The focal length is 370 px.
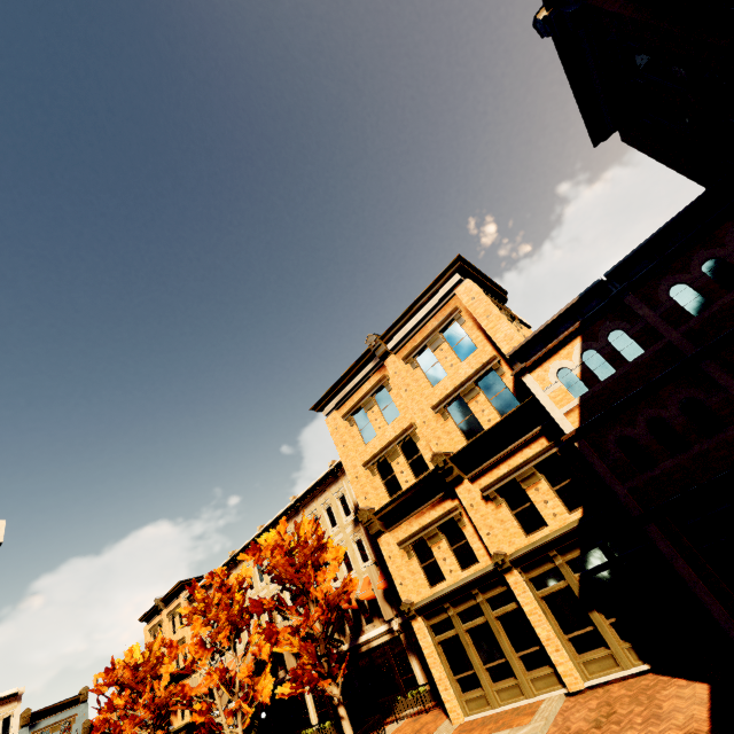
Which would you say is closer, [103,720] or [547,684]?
[547,684]

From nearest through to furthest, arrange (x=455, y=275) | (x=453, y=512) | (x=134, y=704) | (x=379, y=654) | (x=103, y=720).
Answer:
(x=453, y=512)
(x=455, y=275)
(x=379, y=654)
(x=134, y=704)
(x=103, y=720)

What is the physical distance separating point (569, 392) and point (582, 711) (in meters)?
9.21

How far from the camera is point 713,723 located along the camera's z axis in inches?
291

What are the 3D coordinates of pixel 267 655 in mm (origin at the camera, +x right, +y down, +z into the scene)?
(-6086, 17696, 22516)

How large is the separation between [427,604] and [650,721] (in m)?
8.00

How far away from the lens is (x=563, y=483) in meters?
13.0

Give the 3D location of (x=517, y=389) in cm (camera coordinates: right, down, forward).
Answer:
(594, 88, 1445)

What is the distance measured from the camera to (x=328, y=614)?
1692cm

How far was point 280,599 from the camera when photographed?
696 inches

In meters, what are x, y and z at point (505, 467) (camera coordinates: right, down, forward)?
(5.38, 3.91, 14.30)

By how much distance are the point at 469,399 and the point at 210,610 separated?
21.4 metres

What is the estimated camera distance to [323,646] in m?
16.9

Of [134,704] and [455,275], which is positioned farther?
[134,704]

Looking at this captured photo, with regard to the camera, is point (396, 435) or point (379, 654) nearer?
point (396, 435)

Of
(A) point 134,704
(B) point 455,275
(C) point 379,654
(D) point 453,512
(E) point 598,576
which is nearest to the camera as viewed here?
(E) point 598,576

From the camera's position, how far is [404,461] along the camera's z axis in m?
17.4

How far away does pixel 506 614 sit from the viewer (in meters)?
13.4

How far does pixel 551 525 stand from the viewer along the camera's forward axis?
42.4ft

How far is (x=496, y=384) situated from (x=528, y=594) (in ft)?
24.9

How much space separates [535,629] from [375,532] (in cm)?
729

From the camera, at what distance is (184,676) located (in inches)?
1374

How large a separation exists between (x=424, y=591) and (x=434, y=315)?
12.2 metres
